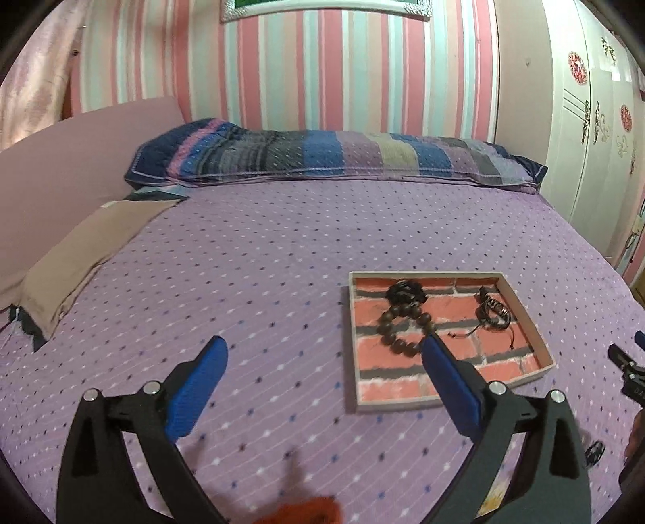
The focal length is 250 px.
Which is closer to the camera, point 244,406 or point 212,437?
point 212,437

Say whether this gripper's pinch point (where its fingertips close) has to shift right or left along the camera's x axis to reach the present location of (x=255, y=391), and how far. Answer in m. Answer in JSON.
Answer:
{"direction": "left", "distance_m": 0.087}

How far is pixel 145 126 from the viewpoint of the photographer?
1.009 meters

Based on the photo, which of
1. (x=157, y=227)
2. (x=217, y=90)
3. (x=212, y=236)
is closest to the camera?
(x=212, y=236)

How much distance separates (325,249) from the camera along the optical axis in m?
0.550

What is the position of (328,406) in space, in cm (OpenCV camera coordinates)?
(0.7, 17.6, 27.3)

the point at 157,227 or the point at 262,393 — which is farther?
the point at 157,227

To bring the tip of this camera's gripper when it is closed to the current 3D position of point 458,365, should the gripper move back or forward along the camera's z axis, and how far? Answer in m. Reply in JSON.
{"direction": "back", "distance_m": 0.050}

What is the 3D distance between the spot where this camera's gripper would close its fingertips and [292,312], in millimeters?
283

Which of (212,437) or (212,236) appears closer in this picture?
(212,437)

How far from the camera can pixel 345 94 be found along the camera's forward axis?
1289 millimetres

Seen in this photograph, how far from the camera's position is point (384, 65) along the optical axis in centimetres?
114.8

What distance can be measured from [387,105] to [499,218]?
107.0 cm

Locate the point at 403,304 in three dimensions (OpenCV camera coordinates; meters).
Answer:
(0.133, 0.065, 0.390)

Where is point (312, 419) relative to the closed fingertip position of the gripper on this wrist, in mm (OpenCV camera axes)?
(-12, 152, 127)

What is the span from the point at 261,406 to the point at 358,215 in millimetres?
556

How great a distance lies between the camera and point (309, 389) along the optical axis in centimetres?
29.3

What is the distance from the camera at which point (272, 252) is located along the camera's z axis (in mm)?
553

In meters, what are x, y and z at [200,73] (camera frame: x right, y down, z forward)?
(-0.845, -1.314, 1.172)

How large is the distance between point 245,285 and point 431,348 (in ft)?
1.361

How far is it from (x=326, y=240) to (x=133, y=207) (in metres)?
0.775

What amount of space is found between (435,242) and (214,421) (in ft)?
1.915

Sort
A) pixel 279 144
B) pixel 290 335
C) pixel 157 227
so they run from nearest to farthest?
pixel 290 335 → pixel 157 227 → pixel 279 144

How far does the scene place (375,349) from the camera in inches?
13.42

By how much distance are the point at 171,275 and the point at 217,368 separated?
480 millimetres

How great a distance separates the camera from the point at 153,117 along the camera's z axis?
3.486 ft

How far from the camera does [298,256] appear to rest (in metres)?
0.535
